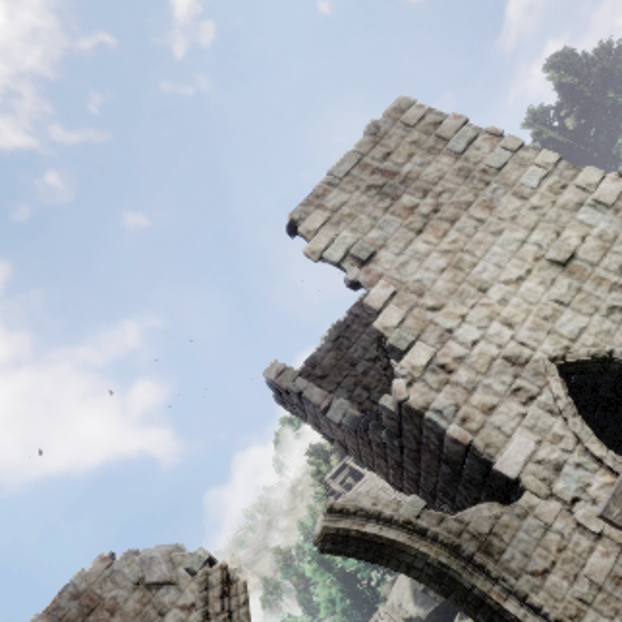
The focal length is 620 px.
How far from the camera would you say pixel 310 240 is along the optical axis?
1212 cm

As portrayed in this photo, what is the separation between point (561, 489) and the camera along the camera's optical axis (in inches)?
361

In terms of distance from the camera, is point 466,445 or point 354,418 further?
point 354,418

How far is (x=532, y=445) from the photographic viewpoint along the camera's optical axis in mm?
9520

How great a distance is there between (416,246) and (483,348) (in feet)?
7.86

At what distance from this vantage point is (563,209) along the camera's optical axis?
38.2ft

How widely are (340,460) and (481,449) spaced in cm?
4958

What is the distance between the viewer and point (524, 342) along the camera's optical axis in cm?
1041

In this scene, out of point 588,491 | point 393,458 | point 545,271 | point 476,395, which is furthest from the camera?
point 393,458

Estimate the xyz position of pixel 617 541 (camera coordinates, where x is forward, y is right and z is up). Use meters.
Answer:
(8.76, 4.22, -3.18)

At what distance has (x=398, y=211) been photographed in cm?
1216

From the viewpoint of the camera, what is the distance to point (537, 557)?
8.81 m

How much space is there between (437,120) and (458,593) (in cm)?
919

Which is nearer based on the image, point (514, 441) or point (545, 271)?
point (514, 441)

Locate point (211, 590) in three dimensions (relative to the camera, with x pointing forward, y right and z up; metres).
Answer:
(9.00, -1.46, -4.06)

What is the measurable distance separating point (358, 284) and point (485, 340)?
8.30ft

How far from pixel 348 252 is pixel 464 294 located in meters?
2.29

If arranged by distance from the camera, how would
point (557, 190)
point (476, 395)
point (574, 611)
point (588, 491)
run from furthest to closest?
point (557, 190) > point (476, 395) > point (588, 491) > point (574, 611)

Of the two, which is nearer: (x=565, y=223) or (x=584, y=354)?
(x=584, y=354)

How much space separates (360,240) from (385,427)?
150 inches

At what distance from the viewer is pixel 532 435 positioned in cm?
962

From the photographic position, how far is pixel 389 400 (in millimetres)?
10903

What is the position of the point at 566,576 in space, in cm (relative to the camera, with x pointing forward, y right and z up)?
(864, 348, -362)
